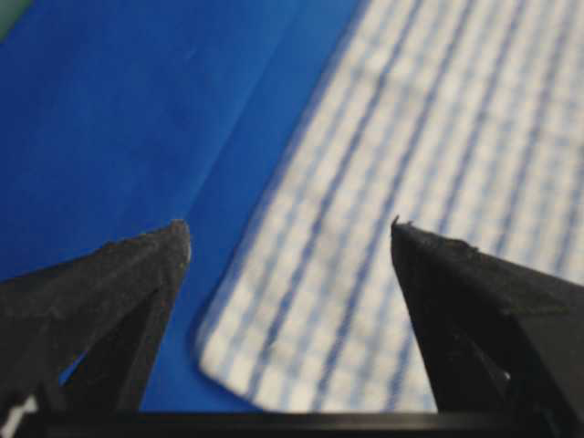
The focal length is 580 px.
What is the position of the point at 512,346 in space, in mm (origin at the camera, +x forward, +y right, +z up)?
(90, 36, -20)

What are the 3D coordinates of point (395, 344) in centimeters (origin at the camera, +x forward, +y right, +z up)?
(24.1, 4.7, -5.4)

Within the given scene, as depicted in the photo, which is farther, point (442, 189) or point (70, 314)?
point (442, 189)

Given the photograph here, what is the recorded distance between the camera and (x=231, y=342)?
0.244 m

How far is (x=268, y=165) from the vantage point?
285mm

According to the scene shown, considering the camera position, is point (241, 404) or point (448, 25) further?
point (448, 25)

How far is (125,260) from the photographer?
0.125 meters

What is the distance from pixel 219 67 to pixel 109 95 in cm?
6.1

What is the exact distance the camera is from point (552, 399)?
0.086 meters

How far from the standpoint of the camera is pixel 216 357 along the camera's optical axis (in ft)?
0.793

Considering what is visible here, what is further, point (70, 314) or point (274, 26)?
point (274, 26)

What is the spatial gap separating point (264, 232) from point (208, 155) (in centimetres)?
5.2

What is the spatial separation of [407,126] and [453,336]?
18.0 centimetres

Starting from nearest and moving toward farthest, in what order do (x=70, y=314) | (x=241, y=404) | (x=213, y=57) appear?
(x=70, y=314)
(x=241, y=404)
(x=213, y=57)

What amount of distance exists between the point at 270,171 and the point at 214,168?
0.027m

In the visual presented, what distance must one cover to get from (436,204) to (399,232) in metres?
0.126

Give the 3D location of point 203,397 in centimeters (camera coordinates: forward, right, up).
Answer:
(23.5, -3.1, -7.4)

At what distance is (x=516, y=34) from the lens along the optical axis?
0.327m

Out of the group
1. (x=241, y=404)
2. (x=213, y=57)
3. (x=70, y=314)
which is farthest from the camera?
(x=213, y=57)

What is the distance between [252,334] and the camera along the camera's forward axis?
245 mm

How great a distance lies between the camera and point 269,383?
0.773ft

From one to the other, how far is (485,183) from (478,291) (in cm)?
18.7

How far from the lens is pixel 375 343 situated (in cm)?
24.1
